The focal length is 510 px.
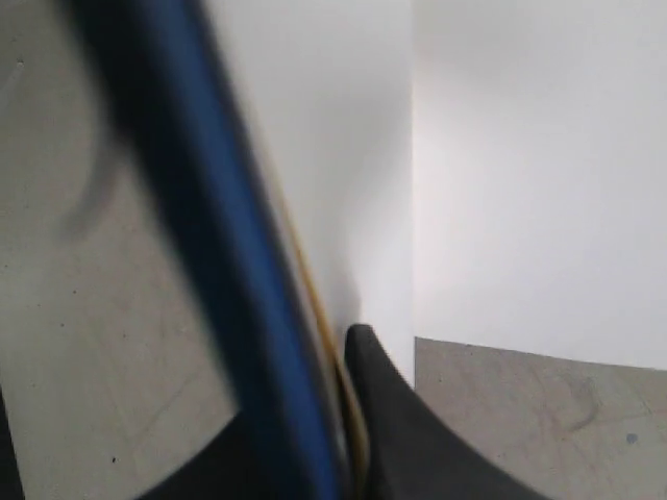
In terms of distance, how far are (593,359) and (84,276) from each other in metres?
0.326

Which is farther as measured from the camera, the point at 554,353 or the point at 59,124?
the point at 59,124

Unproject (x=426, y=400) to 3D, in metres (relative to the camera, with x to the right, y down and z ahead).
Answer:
(0.051, 0.091, 0.276)

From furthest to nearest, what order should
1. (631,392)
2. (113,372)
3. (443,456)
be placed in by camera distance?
(113,372) → (631,392) → (443,456)

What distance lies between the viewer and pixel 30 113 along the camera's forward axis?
42.2cm

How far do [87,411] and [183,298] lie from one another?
100 millimetres

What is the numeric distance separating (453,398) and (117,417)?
0.215 m

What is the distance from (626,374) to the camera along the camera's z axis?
0.250 meters

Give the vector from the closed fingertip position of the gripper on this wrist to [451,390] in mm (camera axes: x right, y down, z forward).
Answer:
(62, 51, 153)

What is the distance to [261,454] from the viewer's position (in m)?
0.070

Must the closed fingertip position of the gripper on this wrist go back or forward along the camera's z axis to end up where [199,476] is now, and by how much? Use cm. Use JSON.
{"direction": "back", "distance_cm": 5.6}

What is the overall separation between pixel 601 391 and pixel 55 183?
388 mm

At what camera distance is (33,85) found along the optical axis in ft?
1.402

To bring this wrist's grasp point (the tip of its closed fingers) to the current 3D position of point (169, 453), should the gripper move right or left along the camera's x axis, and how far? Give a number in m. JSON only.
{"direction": "left", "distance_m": 0.101}

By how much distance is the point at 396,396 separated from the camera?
0.283 ft

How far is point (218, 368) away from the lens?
32.0 centimetres

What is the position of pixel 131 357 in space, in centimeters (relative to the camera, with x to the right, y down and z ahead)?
(-13.2, 8.5, 34.1)

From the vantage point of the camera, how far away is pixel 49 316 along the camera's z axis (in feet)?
1.217

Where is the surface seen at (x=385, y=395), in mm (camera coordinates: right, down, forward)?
(9, 28, 87)

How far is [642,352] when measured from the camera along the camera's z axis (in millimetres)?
248

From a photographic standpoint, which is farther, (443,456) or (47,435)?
(47,435)

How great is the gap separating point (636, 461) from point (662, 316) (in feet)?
0.226

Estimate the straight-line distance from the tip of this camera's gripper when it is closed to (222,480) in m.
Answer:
0.059

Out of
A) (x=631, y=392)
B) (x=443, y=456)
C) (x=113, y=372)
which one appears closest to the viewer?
(x=443, y=456)

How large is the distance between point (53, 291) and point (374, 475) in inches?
14.67

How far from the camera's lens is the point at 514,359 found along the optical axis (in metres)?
0.267

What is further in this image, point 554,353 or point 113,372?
point 113,372
